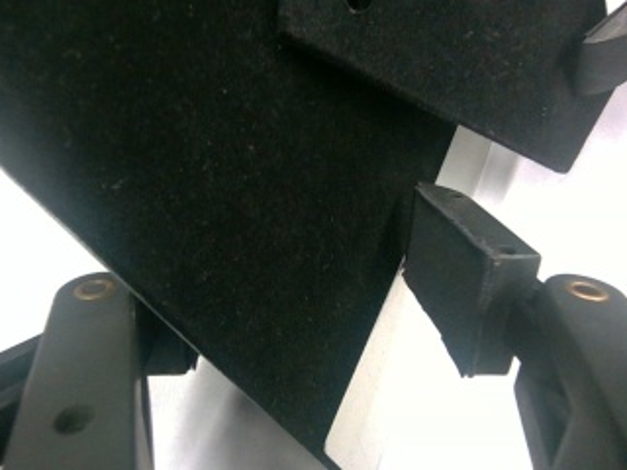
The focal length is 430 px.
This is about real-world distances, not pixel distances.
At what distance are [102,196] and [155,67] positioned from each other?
0.075 ft

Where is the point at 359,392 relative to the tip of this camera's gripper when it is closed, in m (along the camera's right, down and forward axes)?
(0.015, 0.048, 0.011)

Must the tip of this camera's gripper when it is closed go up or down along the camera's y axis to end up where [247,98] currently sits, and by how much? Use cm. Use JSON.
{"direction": "up", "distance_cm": 1.9}

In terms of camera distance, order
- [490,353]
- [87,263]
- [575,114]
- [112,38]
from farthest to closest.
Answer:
[575,114] → [87,263] → [490,353] → [112,38]

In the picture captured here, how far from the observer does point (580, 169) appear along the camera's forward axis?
0.183 m

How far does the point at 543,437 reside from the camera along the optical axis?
68 millimetres

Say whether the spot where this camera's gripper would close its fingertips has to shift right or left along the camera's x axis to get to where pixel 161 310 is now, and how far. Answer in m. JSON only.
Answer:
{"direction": "left", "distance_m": 0.024}

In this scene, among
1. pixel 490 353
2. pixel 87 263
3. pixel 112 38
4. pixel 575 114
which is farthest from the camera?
pixel 575 114

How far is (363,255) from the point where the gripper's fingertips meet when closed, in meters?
0.019

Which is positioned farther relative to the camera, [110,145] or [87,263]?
[87,263]

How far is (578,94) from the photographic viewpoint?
0.139 meters

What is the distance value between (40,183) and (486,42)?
0.108m

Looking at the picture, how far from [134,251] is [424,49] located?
0.080 meters

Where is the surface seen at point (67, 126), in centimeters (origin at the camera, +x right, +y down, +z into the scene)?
(-3.5, -1.5, 5.8)

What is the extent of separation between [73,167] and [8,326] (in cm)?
6.1

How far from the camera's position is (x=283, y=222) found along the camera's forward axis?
83mm

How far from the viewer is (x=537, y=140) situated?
0.135 meters

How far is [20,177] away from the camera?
6.3 centimetres

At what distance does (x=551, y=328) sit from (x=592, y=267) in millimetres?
110

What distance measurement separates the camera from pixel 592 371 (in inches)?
2.21

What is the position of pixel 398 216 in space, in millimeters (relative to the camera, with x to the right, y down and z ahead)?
(21, -5, 106)

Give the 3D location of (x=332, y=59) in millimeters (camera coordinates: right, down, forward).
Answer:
(4, -35, 85)

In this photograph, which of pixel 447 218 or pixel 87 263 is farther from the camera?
pixel 87 263

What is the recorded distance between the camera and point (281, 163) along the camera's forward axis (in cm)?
8.0

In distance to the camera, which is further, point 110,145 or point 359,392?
point 359,392

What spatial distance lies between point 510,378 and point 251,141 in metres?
0.103

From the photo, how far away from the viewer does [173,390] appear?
0.111 meters
